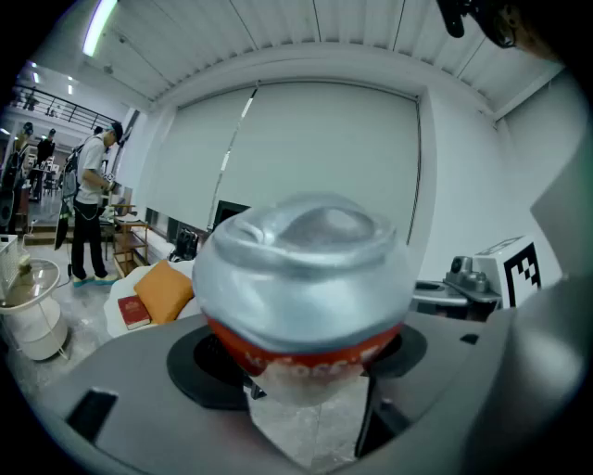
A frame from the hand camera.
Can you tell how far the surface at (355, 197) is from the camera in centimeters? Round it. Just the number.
97
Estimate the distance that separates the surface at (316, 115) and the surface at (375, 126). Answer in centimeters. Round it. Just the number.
52
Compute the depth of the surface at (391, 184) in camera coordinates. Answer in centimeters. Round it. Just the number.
91
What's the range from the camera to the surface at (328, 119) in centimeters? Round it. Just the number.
99
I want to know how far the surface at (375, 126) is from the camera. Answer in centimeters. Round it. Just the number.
91
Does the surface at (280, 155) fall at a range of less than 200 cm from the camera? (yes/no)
yes
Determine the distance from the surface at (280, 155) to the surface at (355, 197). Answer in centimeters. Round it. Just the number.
71
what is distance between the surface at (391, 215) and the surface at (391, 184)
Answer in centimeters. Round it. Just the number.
24
